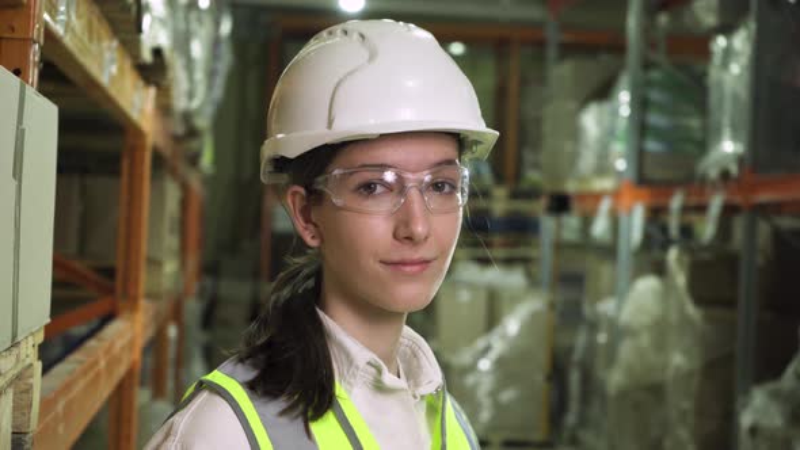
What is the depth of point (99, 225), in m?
3.467
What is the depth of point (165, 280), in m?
4.012
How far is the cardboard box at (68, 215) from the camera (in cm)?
336.9
